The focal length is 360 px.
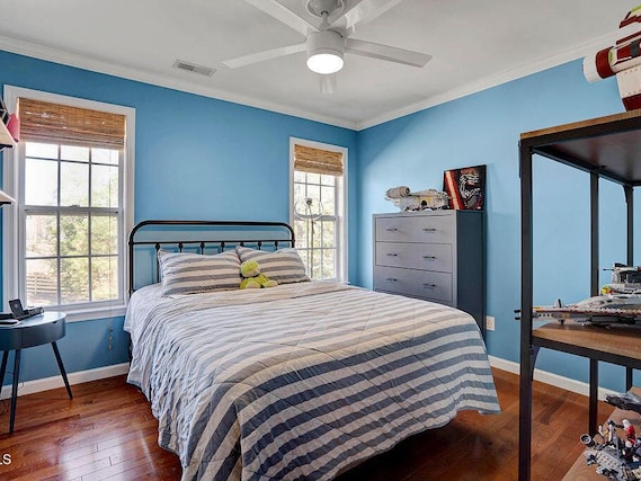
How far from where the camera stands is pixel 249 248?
143 inches

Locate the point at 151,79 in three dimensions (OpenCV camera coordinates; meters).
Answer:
(-1.47, -1.40, 3.15)

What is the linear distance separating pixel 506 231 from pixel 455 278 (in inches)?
25.4

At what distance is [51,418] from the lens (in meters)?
2.35

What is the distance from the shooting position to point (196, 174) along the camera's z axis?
3.41 metres

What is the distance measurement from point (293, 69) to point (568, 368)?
327cm

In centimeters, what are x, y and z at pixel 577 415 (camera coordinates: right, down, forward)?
(168, 114, 226)

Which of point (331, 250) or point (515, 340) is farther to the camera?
point (331, 250)

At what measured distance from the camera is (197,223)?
3.35m

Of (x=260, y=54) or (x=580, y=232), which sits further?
(x=580, y=232)

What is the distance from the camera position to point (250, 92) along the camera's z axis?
3573mm

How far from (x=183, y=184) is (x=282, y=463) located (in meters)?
2.70

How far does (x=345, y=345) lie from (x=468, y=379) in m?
0.87

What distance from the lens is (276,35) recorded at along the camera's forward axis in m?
2.47

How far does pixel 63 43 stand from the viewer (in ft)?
8.67

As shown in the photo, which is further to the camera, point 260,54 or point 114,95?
point 114,95

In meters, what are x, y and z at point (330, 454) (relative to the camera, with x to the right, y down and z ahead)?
(0.04, 0.85, 1.41)

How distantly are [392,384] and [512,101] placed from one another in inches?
105

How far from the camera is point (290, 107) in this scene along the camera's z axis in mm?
3951

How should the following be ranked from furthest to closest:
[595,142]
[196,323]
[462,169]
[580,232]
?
[462,169] > [580,232] > [196,323] > [595,142]

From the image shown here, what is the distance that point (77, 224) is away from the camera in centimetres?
295

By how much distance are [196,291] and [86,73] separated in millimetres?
1958

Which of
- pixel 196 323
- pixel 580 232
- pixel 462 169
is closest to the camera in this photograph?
pixel 196 323
